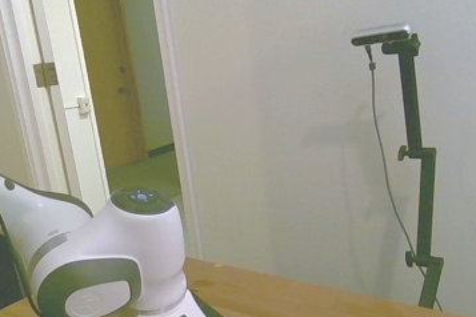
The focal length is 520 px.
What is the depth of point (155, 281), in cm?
59.1
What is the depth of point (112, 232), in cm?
55.5
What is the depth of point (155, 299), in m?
0.61
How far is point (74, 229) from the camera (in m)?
0.58
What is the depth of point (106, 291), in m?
0.55
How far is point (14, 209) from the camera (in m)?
0.60
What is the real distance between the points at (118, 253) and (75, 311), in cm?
7.3
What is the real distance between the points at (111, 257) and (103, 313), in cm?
6.2
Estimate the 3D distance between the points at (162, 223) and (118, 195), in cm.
6.0
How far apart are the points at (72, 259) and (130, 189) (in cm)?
10.3
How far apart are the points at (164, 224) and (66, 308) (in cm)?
13.3
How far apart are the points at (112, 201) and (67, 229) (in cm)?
6.2
